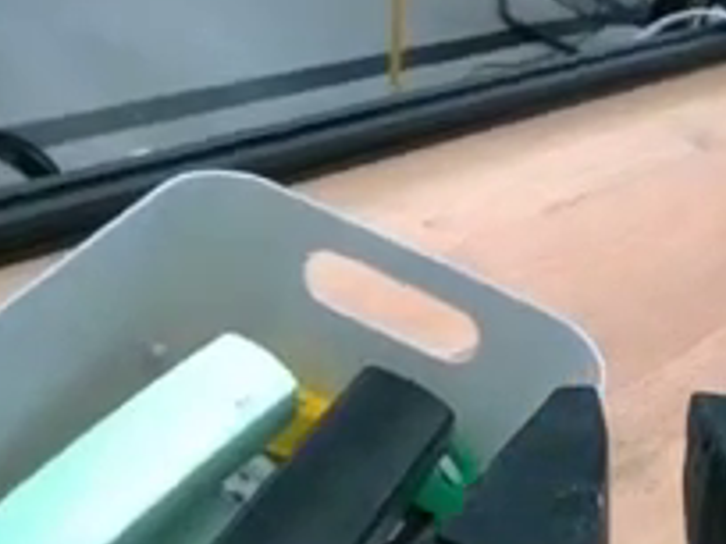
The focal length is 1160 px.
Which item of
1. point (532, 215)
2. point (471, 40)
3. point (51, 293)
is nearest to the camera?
point (51, 293)

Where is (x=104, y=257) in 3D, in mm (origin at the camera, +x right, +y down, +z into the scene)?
(-67, -4, 321)

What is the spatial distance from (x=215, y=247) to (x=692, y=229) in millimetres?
277

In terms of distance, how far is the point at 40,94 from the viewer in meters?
2.17

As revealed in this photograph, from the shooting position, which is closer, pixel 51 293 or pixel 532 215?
pixel 51 293

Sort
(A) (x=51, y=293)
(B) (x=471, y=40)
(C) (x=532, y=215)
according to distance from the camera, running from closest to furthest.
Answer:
1. (A) (x=51, y=293)
2. (C) (x=532, y=215)
3. (B) (x=471, y=40)

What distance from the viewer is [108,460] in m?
0.30

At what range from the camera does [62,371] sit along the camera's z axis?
0.31m

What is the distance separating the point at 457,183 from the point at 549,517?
1.498 ft

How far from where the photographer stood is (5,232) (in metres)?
0.42

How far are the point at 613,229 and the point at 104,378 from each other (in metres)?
0.28

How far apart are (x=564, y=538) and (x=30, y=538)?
9.03 inches

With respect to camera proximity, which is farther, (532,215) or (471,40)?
(471,40)

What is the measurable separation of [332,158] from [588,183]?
0.432 feet

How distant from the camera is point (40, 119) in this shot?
2.11 m

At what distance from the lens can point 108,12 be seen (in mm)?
2476

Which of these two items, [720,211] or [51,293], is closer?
[51,293]

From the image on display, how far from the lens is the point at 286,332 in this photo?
0.37 metres

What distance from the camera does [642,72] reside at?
2.156 ft

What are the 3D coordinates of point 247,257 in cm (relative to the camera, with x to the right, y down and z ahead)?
(-3.4, -0.5, 36.0)

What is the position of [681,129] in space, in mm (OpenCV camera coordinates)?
(178, -80, 625)

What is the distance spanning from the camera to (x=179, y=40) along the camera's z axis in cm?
244.4

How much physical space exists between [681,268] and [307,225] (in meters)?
0.23
